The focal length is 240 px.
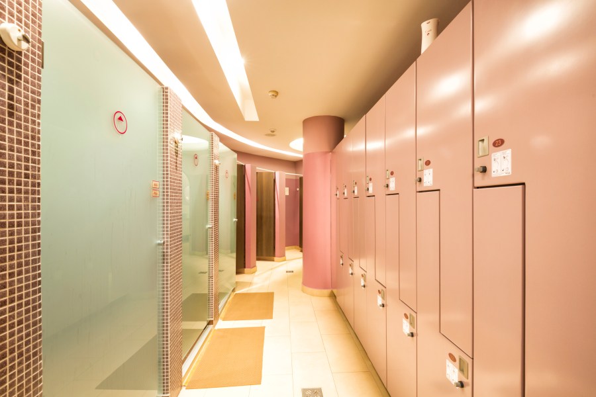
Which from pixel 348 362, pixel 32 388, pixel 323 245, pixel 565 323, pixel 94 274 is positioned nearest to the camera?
pixel 565 323

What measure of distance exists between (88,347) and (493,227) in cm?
186

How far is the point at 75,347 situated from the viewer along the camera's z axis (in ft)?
3.46

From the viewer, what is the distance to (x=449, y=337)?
1.13m

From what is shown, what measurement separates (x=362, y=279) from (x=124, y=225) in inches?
79.1

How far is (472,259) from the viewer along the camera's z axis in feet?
3.31

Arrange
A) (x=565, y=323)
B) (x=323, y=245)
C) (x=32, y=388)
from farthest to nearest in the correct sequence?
(x=323, y=245)
(x=32, y=388)
(x=565, y=323)

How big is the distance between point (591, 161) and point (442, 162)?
1.91 ft

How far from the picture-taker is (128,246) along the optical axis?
4.67 feet

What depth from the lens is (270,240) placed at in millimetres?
6047

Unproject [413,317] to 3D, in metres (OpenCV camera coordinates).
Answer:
(0.70, 0.72, 1.43)

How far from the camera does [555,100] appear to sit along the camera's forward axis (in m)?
0.69

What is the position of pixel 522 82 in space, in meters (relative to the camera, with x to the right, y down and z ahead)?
(0.75, -0.39, 0.78)

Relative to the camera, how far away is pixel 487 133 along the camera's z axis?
925 mm

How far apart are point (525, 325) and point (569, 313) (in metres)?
0.16

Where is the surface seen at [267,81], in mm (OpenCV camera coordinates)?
(-344, -1334, 2693)

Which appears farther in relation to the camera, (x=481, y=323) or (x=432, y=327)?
(x=432, y=327)

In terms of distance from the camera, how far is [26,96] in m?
0.81

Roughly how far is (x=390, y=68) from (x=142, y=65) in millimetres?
2687

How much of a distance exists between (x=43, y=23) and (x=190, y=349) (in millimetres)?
2578

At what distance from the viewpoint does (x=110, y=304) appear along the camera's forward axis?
1.27 meters

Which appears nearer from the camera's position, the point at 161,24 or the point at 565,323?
the point at 565,323

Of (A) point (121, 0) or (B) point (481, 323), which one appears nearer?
(B) point (481, 323)
